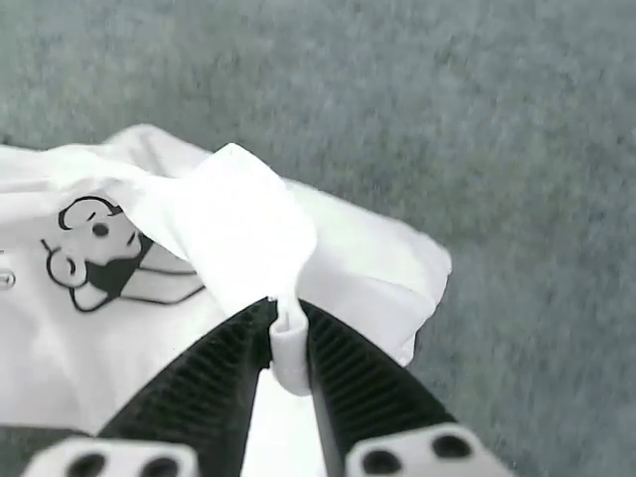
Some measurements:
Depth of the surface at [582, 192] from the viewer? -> Approximately 11.3 inches.
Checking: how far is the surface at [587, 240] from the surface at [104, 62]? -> Approximately 12.7 inches.
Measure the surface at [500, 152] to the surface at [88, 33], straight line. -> Approximately 10.5 inches.
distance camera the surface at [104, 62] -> Approximately 11.1 inches.
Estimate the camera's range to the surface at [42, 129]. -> Approximately 11.1 inches.
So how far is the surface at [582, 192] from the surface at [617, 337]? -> Approximately 3.8 inches.
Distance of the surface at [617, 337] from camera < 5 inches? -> No.
